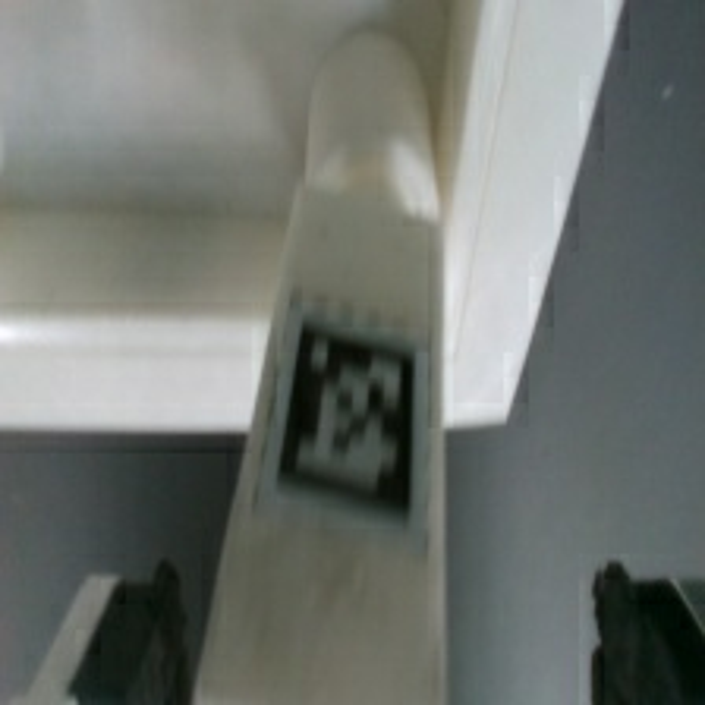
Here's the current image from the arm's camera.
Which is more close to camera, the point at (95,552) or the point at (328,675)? point at (328,675)
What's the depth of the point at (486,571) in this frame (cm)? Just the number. 26.8
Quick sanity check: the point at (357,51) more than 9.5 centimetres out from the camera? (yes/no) Yes.
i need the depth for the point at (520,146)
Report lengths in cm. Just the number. 11.4
